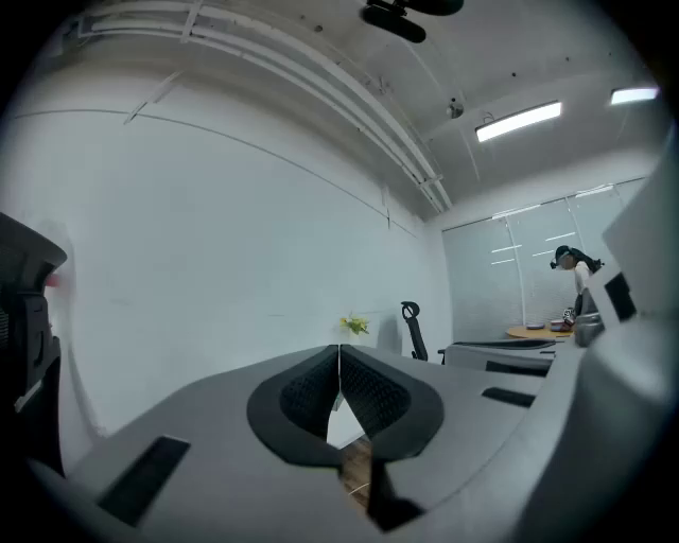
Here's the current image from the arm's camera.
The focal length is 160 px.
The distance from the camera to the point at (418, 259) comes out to 7.3 ft.
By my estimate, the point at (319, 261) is 3.4 ft from the camera.
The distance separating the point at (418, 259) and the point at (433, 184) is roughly 3.7 ft.
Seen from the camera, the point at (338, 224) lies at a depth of 4.0 ft.
